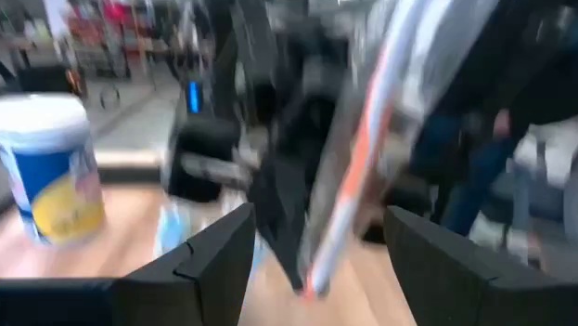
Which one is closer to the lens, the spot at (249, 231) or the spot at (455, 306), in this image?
The spot at (455, 306), I think.
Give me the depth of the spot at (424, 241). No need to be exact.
About 78 mm from the camera.
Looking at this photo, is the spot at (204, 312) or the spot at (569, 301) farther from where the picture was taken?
The spot at (204, 312), it's more distant.
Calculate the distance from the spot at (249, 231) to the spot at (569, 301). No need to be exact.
About 75 mm, straight-line.
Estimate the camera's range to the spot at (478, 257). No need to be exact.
Looks like 66 mm.
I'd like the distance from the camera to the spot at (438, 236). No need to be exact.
78 mm.
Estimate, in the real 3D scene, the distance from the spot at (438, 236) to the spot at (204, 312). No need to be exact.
I get 60 mm.
